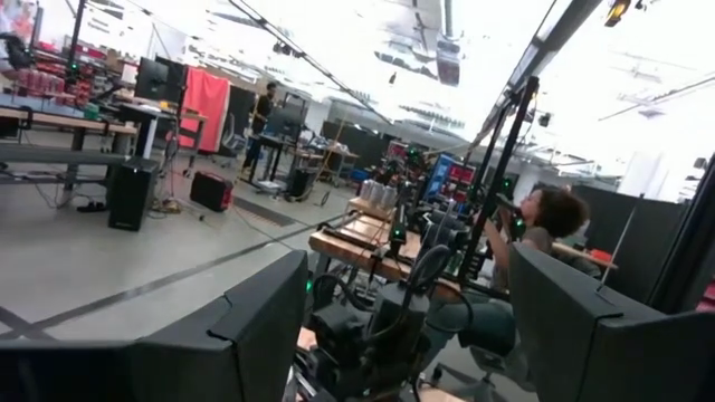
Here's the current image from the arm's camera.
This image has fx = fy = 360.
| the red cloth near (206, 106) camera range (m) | 5.766 |
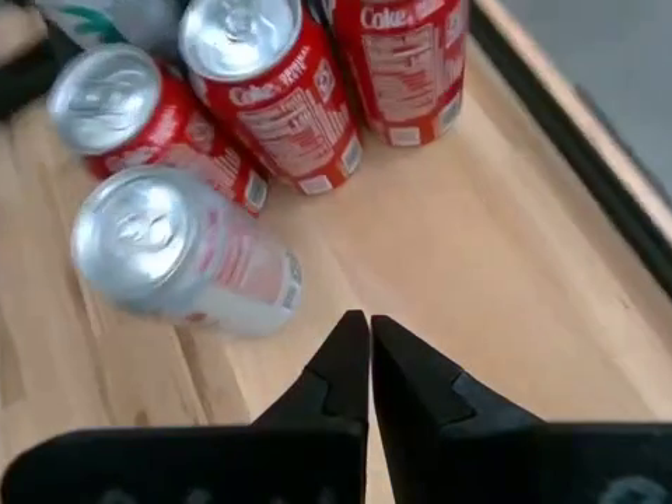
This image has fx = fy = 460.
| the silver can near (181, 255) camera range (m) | 0.170 |
